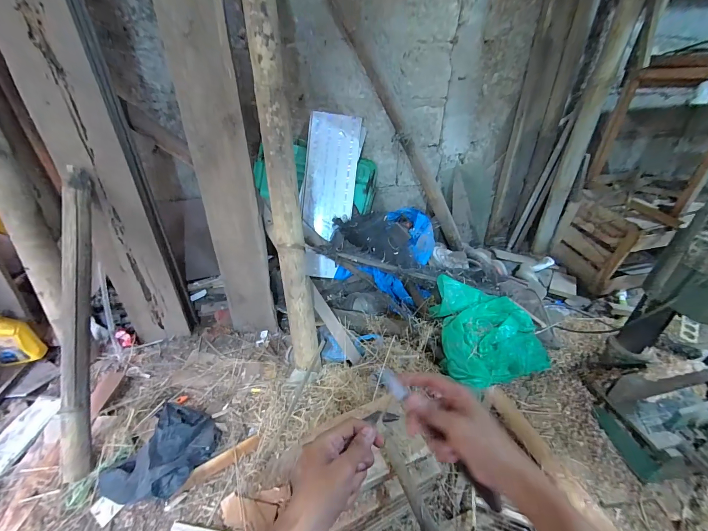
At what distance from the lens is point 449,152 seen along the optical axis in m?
1.464

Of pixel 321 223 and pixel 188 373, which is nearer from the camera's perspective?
pixel 188 373

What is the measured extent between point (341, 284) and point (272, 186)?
596 mm

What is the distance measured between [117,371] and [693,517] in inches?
63.95

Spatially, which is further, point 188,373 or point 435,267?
point 435,267

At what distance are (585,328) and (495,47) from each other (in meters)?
1.213

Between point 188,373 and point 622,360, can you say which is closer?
point 622,360

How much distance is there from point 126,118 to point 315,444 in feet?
3.511

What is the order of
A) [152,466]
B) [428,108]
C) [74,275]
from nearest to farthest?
[152,466] < [74,275] < [428,108]

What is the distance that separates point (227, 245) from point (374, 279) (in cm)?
54.5

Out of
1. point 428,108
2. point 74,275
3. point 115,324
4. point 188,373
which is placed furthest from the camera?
point 428,108

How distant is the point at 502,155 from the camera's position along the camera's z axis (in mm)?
1472

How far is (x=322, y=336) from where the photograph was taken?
3.422 ft

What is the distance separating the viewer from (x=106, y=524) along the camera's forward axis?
0.681 metres

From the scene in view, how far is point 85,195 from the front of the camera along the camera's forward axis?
0.852m

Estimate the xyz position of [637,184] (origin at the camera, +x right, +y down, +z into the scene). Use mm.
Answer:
(1231, -354, 1300)

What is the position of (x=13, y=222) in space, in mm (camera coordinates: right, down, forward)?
(-988, -124, 871)

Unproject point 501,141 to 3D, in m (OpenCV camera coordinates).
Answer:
(0.724, -0.607, 1.468)

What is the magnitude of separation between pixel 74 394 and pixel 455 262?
134.3 cm

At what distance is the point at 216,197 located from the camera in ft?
3.124

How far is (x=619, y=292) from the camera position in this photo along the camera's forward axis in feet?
4.269

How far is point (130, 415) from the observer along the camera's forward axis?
2.715 ft

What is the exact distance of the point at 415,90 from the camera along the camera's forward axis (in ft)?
4.194
